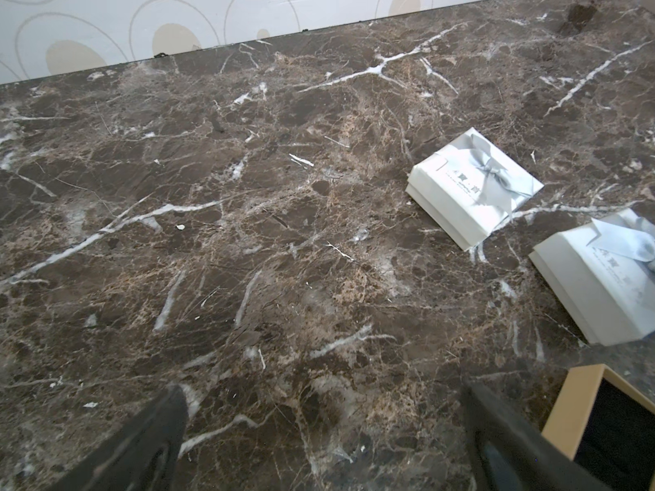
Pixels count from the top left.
<question>As the gripper's camera sees it, which way, up or down, to aim at the tan box at (568, 422)?</question>
<answer>down</answer>
<question>What forward distance along the gripper's pointing direction separates the fingertips from the tan box at (568, 422) in mm?</question>
<answer>around 40 mm</answer>
<question>What lateral offset do the fingertips have to make up to be aligned with the tan box at (568, 422) in mm?</question>
<answer>right by 147 mm</answer>
